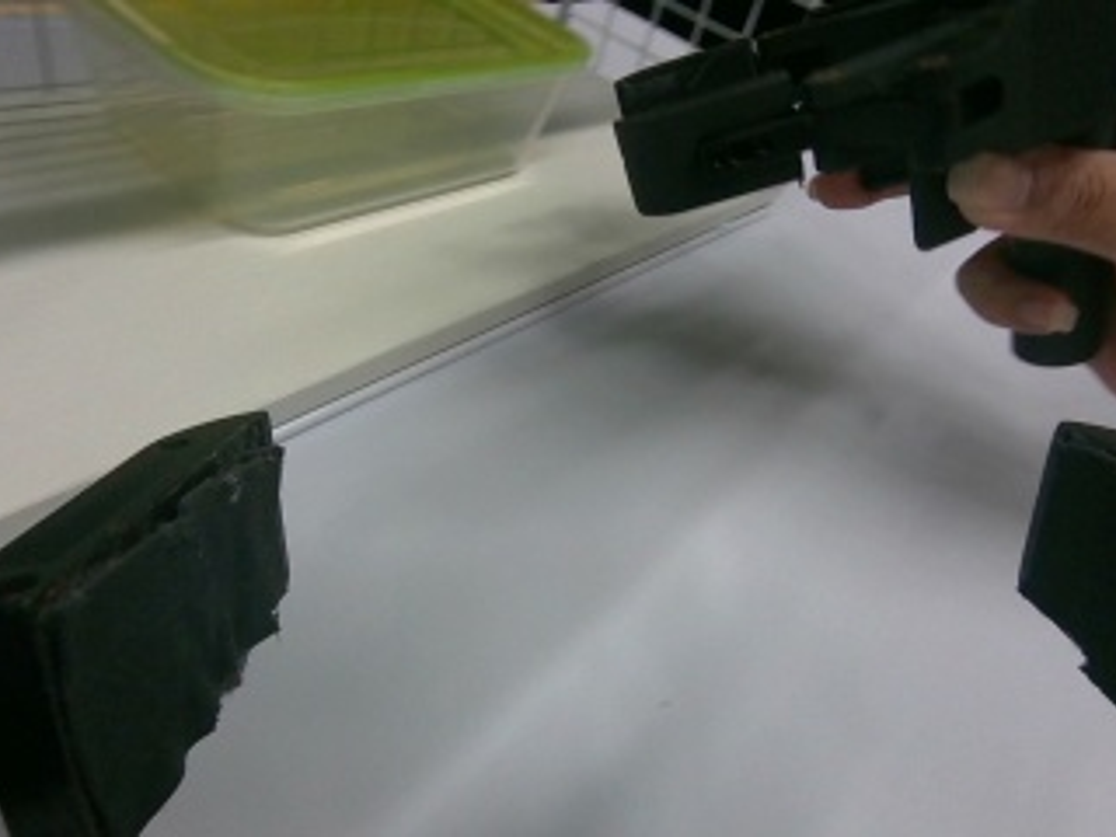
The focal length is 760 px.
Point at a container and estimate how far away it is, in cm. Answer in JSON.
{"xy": [319, 109], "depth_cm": 19.5}
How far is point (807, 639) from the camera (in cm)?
19.2
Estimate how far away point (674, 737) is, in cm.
16.2
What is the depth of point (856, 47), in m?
0.201
